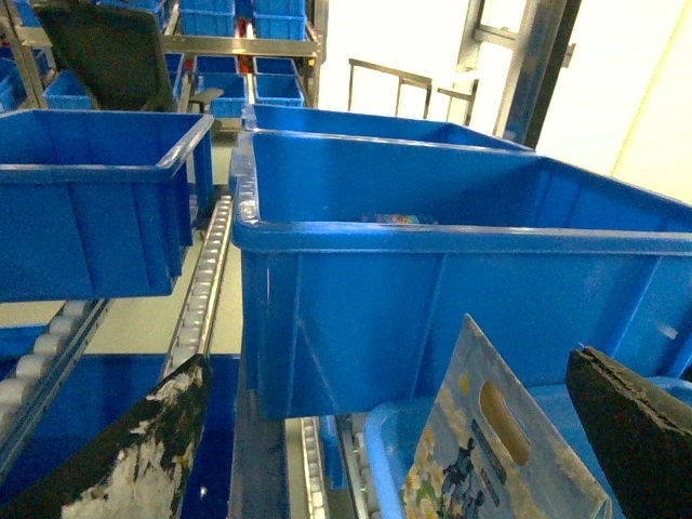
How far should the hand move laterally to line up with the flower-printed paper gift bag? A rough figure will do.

0.06 meters right.

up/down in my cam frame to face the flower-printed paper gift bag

Down.

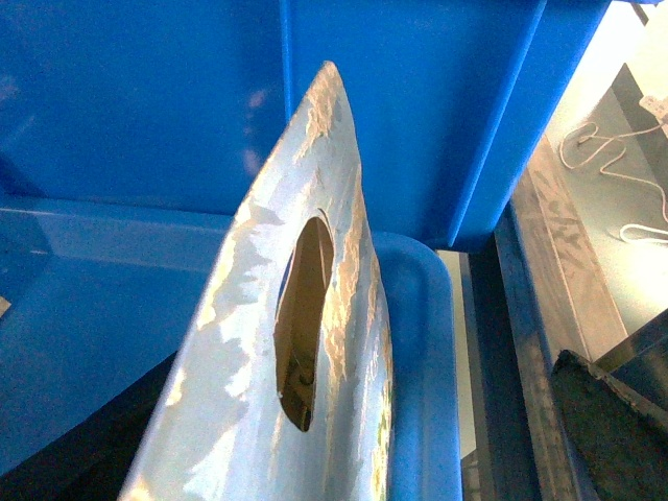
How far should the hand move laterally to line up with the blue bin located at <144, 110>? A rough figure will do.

0.11 meters left.

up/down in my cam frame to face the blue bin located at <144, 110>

Up.

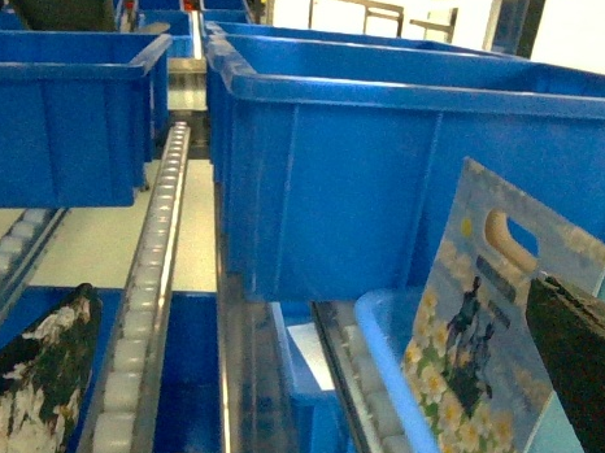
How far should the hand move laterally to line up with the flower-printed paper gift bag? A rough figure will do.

0.10 meters right.

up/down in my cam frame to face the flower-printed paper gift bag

Down.

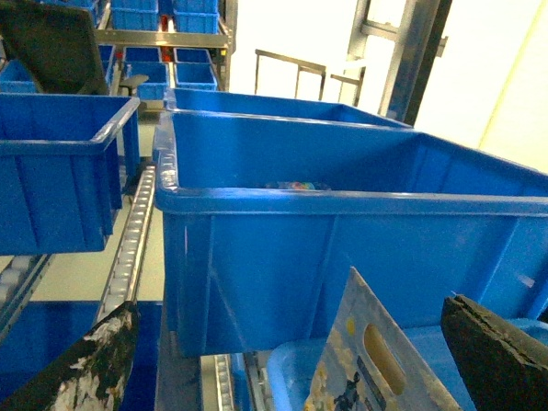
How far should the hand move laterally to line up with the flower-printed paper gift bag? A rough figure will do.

0.06 meters right.

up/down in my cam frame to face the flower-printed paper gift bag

Down.

